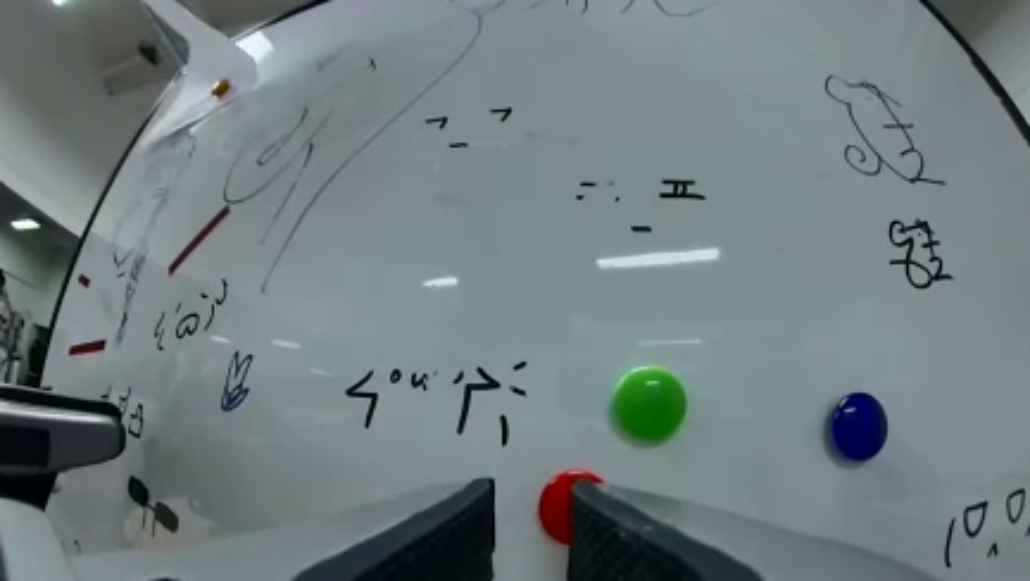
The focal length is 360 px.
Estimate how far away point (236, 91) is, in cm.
31.9
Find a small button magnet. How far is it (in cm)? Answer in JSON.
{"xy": [560, 501], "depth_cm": 13.5}
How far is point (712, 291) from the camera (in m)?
0.155
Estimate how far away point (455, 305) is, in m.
0.172
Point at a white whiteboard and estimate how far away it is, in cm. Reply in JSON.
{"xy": [779, 117], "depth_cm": 18.5}
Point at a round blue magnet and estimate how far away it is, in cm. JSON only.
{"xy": [855, 429], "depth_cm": 11.7}
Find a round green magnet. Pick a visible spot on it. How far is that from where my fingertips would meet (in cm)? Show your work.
Where the fingertips would meet: pixel (514, 468), depth ≈ 10.7 cm
Round green magnet: pixel (648, 405), depth ≈ 13.6 cm
Forward = object depth − fingertip depth = 13.6 − 10.7 = 2.9 cm
Right of the fingertips ≈ 5.1 cm
Down from the fingertips ≈ -1.1 cm
Distance = √(forward² + right² + down²) = √(2.9² + 5.1² + (-1.1)²) = 6.0 cm
